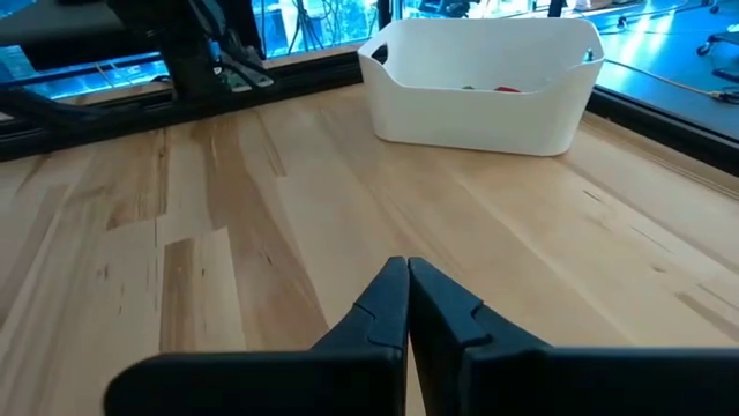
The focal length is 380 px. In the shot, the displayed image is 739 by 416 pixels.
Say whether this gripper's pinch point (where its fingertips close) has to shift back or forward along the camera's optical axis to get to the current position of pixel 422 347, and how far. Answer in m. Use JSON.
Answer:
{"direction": "back", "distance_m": 0.025}

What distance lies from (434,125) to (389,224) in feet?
0.374

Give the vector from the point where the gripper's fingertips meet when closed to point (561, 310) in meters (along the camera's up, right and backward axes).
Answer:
(-0.036, 0.090, -0.091)

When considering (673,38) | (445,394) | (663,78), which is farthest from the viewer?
(673,38)

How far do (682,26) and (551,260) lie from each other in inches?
173.27

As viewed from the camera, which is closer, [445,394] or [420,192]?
[445,394]

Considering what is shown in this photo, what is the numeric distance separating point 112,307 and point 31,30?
1.932 feet

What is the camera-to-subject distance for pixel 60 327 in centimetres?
21.3

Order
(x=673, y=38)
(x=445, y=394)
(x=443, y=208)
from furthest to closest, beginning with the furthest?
(x=673, y=38)
(x=443, y=208)
(x=445, y=394)

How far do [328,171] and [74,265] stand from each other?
7.65 inches

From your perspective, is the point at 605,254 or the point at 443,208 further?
the point at 443,208

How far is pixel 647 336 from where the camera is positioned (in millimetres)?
184

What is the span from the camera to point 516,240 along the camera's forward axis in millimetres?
243

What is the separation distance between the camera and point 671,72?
8.337 feet

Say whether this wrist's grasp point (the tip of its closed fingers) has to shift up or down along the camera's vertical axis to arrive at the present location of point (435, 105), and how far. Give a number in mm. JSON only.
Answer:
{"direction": "up", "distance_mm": 105}

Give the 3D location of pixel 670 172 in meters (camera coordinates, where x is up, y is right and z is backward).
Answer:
(0.028, 0.230, -0.289)

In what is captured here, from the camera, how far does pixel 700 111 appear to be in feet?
6.797

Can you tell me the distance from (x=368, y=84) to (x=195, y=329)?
0.786 ft

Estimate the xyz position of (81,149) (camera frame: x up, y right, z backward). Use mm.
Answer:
(63, -314, -395)

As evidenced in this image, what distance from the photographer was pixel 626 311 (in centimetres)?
19.6

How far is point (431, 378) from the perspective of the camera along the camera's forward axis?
78 mm

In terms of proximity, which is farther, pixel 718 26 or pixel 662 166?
pixel 718 26

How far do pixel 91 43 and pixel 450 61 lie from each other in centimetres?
57.9

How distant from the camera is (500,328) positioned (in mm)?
65

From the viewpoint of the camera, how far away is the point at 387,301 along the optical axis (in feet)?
0.249

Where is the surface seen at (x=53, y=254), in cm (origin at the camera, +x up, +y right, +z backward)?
(-3.3, -23.0, -26.5)

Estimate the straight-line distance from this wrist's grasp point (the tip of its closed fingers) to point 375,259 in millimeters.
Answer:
132
